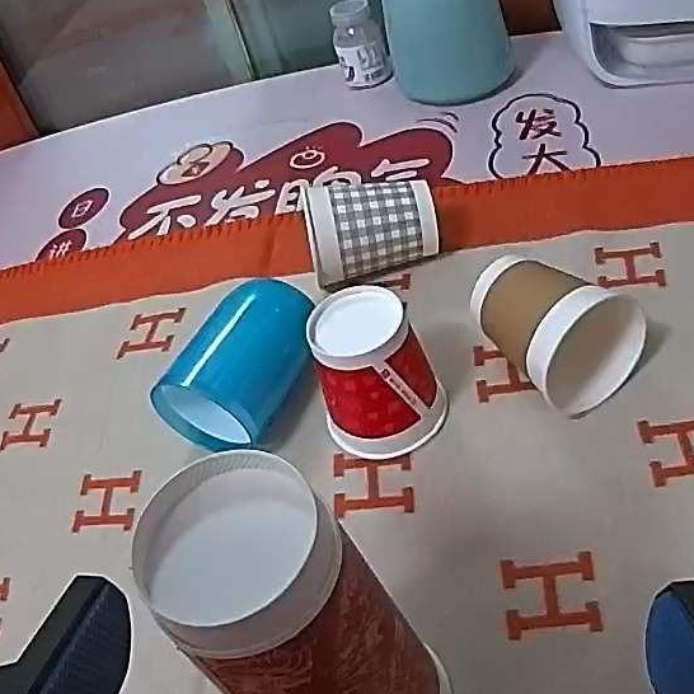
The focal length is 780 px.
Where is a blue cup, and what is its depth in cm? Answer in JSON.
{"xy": [228, 360], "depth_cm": 45.6}
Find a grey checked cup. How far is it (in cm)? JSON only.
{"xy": [370, 233], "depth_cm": 52.3}
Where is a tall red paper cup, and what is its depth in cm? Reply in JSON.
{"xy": [310, 646], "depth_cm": 23.5}
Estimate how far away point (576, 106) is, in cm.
66.7
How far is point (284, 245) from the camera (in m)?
0.615
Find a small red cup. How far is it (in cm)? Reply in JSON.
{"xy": [376, 375], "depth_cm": 41.5}
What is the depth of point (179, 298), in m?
0.604
